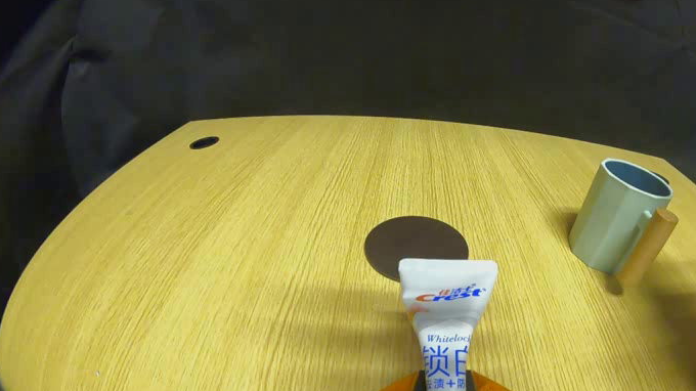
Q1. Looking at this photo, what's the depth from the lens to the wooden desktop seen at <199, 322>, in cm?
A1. 22.2 cm

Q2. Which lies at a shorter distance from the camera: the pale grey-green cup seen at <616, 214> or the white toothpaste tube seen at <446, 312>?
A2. the white toothpaste tube

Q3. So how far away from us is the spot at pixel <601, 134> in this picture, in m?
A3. 0.588 m

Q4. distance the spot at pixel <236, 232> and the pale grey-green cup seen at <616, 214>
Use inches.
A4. 13.7 in

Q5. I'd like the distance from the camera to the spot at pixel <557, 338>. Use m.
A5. 0.179 m

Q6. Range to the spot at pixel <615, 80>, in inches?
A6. 19.7 in

